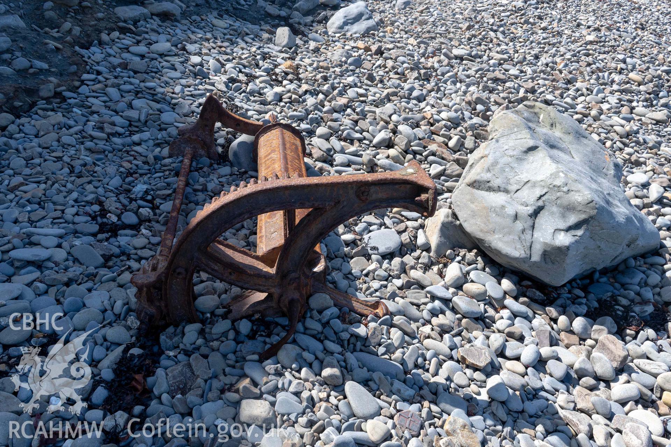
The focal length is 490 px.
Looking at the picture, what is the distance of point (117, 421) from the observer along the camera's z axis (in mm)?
2379

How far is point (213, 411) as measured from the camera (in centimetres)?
246

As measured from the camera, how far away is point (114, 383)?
256 centimetres

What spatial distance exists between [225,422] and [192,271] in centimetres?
80

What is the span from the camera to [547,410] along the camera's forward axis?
283 cm

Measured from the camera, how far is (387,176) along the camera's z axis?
238cm

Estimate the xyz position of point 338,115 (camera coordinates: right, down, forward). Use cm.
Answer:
(3, -114, 513)

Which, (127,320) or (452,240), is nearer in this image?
(127,320)

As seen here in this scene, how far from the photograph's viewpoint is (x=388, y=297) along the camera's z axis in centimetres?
334

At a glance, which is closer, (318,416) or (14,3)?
(318,416)

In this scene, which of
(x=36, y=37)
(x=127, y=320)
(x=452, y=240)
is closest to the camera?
(x=127, y=320)

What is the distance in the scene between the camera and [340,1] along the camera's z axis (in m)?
7.93

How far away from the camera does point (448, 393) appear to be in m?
2.78

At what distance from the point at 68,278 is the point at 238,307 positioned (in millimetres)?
1108

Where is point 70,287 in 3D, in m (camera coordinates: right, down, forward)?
(-1.63, 0.39, 3.01)

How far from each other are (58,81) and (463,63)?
4.84 meters

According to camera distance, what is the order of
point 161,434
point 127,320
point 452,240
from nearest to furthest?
1. point 161,434
2. point 127,320
3. point 452,240

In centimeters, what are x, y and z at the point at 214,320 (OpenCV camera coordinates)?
(-73, 58, 294)

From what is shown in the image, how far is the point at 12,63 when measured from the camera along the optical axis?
4.69 metres

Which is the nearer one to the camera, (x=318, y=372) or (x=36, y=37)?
(x=318, y=372)

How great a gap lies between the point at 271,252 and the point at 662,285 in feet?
9.94

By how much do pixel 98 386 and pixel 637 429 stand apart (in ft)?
9.61

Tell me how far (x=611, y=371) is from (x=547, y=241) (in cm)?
89
